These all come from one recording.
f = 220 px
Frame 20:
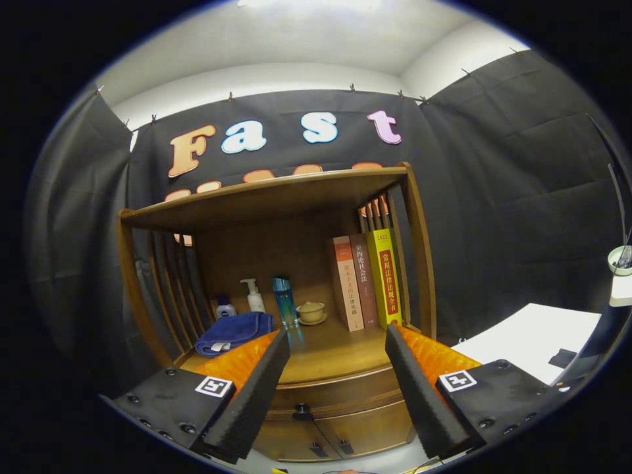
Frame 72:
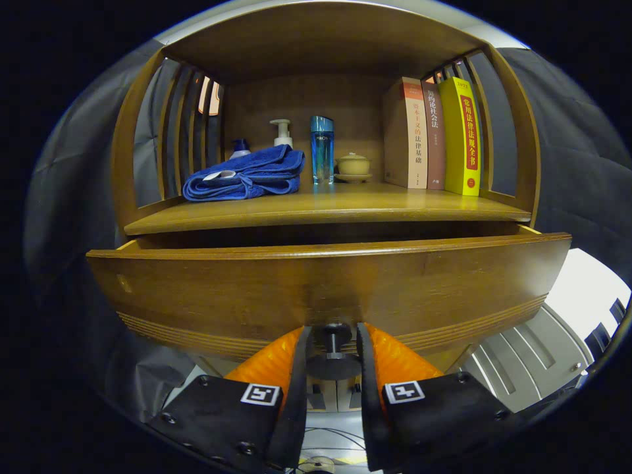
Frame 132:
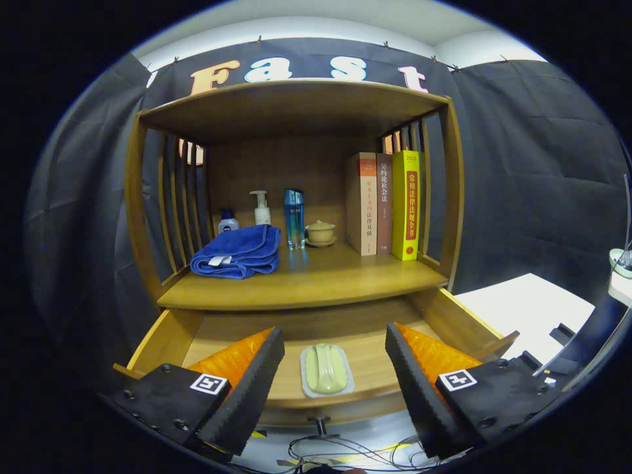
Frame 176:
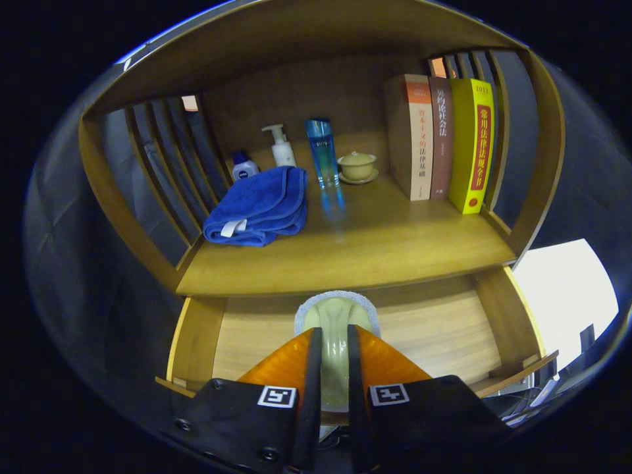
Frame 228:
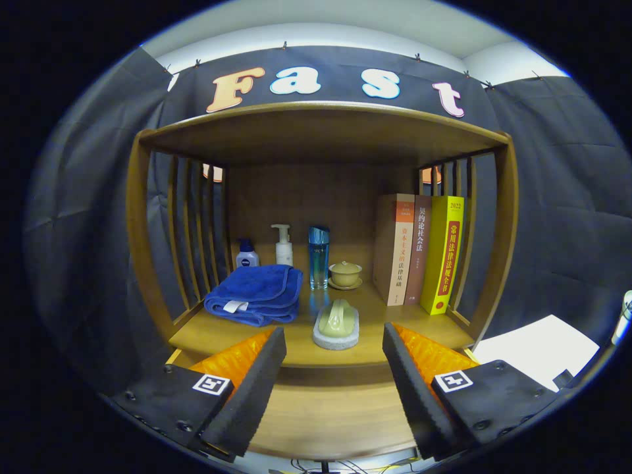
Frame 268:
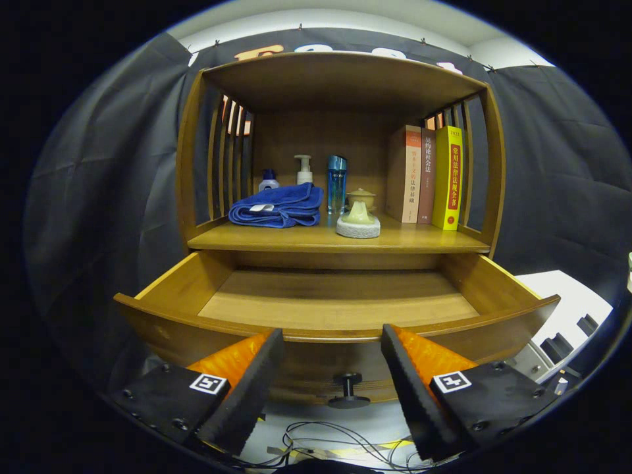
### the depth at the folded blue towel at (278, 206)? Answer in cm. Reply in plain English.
The distance from the camera to the folded blue towel at (278, 206) is 43.2 cm.

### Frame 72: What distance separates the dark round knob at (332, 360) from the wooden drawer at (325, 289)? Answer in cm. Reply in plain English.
Going straight from the dark round knob at (332, 360) to the wooden drawer at (325, 289) covers 5.0 cm.

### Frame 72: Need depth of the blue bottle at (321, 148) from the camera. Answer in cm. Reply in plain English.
Looking through the camera, the blue bottle at (321, 148) is about 45.0 cm away.

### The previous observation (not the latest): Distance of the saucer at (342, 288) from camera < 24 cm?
no

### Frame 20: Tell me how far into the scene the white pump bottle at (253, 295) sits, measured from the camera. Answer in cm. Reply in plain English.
Measured from the camera, the white pump bottle at (253, 295) is 61.8 cm away.

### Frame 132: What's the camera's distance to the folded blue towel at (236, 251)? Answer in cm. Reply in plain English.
The z-distance from the camera to the folded blue towel at (236, 251) is 42.8 cm.

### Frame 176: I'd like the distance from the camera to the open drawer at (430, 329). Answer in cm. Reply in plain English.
Relative to the camera, the open drawer at (430, 329) sits at a depth of 28.7 cm.

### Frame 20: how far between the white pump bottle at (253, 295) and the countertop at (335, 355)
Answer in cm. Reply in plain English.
The vector from the white pump bottle at (253, 295) to the countertop at (335, 355) has a length of 33.2 cm.

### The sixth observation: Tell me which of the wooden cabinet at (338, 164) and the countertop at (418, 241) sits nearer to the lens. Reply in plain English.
Of the wooden cabinet at (338, 164) and the countertop at (418, 241), the lower depth value goes to the countertop.

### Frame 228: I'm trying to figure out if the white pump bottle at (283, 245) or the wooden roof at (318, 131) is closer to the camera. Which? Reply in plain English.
Of the two, the white pump bottle at (283, 245) and the wooden roof at (318, 131), the one nearest the camera is the wooden roof.

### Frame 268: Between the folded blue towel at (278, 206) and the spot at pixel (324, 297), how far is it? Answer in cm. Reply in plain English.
In the real scene, the spot at pixel (324, 297) and the folded blue towel at (278, 206) are separated by 22.5 cm, point to point.

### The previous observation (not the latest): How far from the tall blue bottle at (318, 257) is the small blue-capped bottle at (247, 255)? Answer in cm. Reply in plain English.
The 3D distance between the small blue-capped bottle at (247, 255) and the tall blue bottle at (318, 257) comes to 19.5 cm.

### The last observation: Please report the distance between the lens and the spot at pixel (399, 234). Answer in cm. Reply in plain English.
The camera sees the spot at pixel (399, 234) at a depth of 38.3 cm.

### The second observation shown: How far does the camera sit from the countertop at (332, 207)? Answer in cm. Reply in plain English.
The countertop at (332, 207) sits 20.2 cm from the camera.

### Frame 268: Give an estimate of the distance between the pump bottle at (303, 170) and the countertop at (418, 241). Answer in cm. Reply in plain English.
A string stretched from the pump bottle at (303, 170) to the countertop at (418, 241) would measure 40.9 cm.

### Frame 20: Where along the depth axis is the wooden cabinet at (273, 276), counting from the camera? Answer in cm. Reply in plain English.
From the look of it, the wooden cabinet at (273, 276) is 61.4 cm from the camera.

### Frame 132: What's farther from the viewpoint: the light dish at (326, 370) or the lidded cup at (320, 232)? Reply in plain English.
Of the light dish at (326, 370) and the lidded cup at (320, 232), the one farther from the camera is the lidded cup.

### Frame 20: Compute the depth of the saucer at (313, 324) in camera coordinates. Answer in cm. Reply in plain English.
The saucer at (313, 324) is at a depth of 58.7 cm.

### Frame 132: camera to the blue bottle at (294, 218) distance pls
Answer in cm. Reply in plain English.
From the lens, the blue bottle at (294, 218) is about 59.7 cm away.

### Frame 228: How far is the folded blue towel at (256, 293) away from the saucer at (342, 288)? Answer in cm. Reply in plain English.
The folded blue towel at (256, 293) and the saucer at (342, 288) sit about 23.1 cm from each other.

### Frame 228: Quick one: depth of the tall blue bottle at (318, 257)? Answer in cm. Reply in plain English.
The camera sees the tall blue bottle at (318, 257) at a depth of 54.8 cm.

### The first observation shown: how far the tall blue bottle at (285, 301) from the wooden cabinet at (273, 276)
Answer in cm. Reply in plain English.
The segment joining the tall blue bottle at (285, 301) and the wooden cabinet at (273, 276) has a length of 9.2 cm.

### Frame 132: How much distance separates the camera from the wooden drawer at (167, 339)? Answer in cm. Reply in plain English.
The wooden drawer at (167, 339) is at a depth of 26.9 cm.

